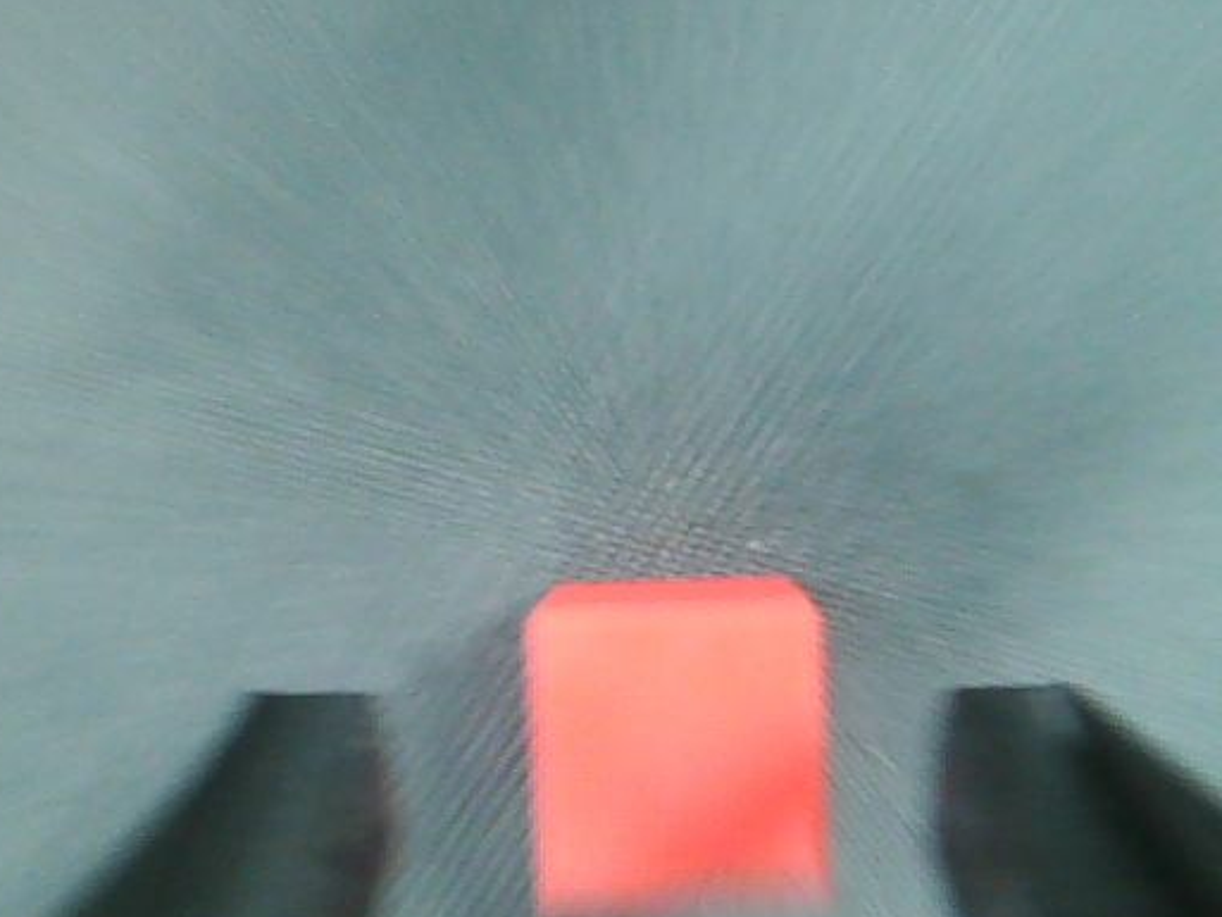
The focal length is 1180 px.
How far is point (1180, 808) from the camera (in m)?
0.09
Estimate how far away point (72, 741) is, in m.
0.17
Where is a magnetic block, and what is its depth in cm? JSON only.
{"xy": [675, 689], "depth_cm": 13.6}
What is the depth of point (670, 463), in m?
0.17
